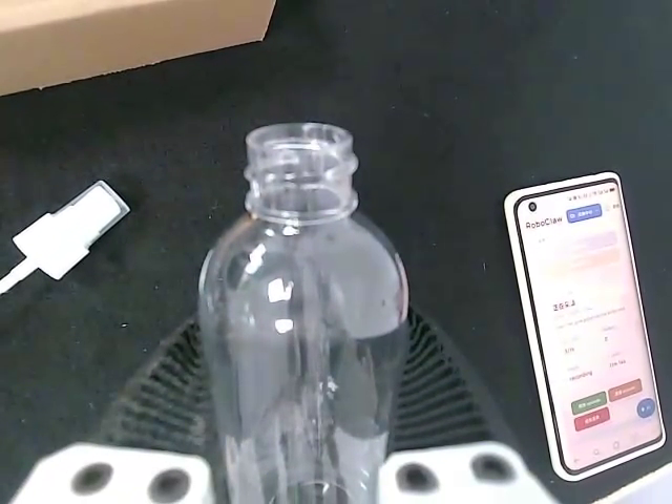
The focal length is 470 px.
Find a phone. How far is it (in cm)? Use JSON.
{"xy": [568, 225], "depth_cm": 27.0}
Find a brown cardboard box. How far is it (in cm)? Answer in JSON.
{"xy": [55, 41], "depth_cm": 16.5}
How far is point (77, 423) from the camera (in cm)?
20.1
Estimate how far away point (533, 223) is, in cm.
26.5
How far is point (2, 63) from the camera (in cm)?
16.5
